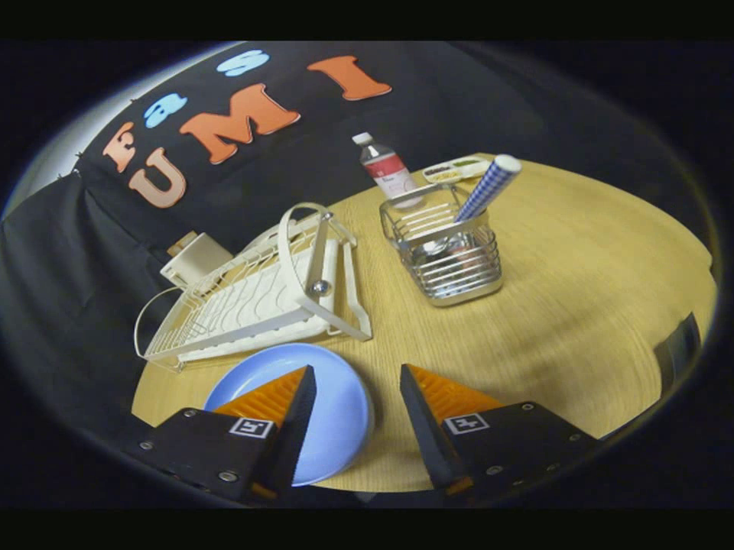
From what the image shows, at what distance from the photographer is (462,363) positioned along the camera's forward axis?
174 millimetres

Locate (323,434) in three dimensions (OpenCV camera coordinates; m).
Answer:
(-0.033, 0.151, 0.165)

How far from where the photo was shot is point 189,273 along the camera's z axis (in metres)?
0.558

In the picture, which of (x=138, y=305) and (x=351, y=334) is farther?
(x=138, y=305)

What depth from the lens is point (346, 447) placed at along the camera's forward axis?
0.144 meters

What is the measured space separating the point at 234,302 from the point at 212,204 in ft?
1.722

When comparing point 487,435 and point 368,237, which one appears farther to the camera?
point 368,237

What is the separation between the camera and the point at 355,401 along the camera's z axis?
0.174 metres

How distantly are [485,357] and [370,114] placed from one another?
0.728 metres

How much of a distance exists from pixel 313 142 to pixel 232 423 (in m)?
0.767

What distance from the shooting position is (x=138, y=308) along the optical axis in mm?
749

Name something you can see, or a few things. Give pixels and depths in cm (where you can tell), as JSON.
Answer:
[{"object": "blue-and-white checked handle", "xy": [489, 187]}, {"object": "flat white tray", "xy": [459, 169], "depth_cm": 45.5}, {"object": "white wire dish rack", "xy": [256, 294]}, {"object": "white cap", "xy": [363, 139], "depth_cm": 36.0}, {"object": "wooden table", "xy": [562, 321]}, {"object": "light blue plate", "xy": [329, 409], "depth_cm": 18.4}]

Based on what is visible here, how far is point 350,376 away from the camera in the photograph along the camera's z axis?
191mm

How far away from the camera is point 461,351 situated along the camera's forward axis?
0.182 metres

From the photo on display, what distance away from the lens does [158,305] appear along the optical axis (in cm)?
83.3

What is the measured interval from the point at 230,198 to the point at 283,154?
25.5 centimetres

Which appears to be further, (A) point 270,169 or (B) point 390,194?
(A) point 270,169

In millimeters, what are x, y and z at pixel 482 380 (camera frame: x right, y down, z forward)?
(86, 87, 155)
